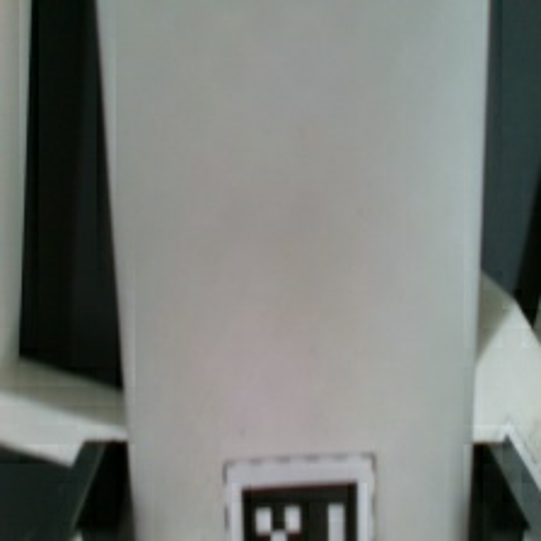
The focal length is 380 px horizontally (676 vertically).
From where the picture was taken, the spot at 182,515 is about 7.1 centimeters away.
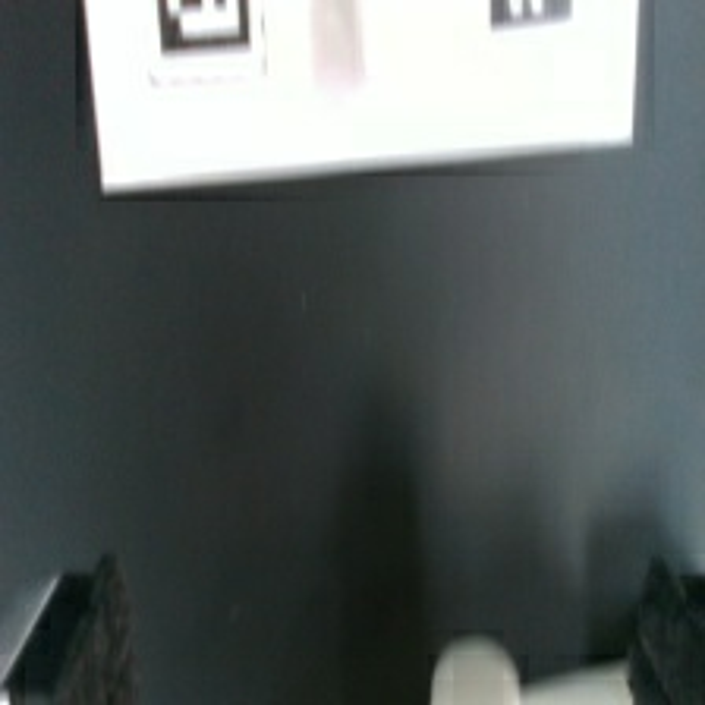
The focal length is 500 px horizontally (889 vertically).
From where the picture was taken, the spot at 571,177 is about 13.4 centimeters away.
